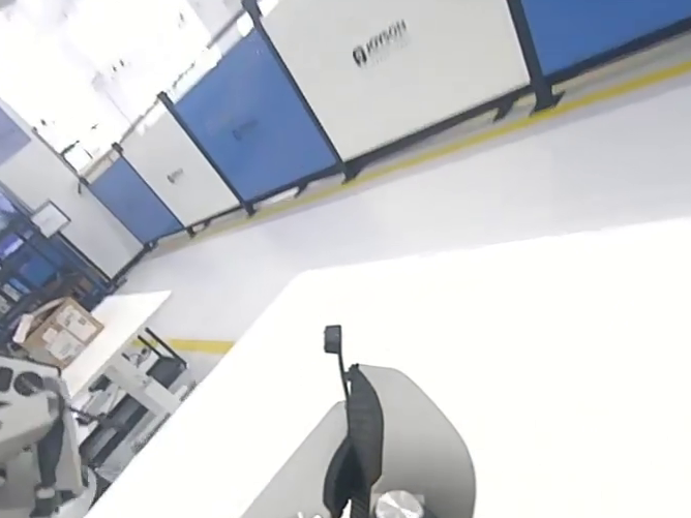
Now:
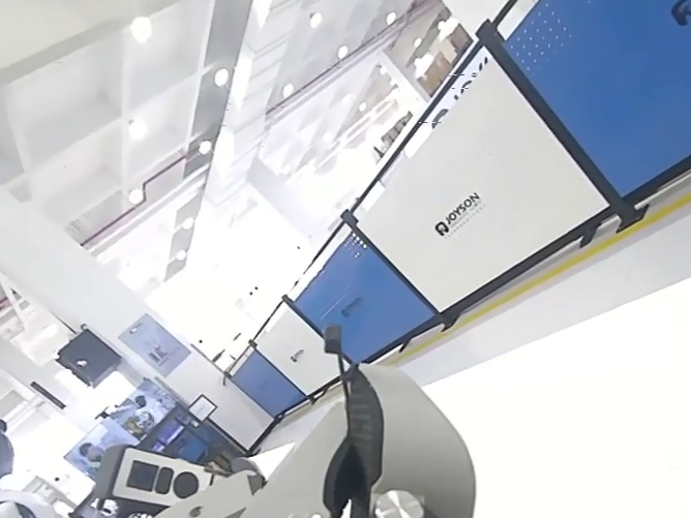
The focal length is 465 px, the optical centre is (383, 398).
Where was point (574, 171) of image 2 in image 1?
[508, 25]
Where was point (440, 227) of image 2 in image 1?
[357, 54]
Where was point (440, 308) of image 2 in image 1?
[344, 156]
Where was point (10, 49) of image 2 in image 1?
out of view
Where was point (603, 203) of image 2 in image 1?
[526, 76]
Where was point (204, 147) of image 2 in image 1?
out of view
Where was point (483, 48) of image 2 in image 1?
out of view
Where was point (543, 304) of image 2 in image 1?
[450, 179]
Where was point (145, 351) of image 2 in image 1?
out of view
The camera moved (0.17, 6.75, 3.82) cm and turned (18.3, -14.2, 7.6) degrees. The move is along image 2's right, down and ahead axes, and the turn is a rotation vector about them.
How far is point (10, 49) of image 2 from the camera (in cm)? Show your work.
Match in image 1: out of view, so can't triangulate
Depth ≈ 302.4 cm
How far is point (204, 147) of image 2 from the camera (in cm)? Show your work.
Match in image 1: out of view, so can't triangulate
Depth ≈ 534.4 cm
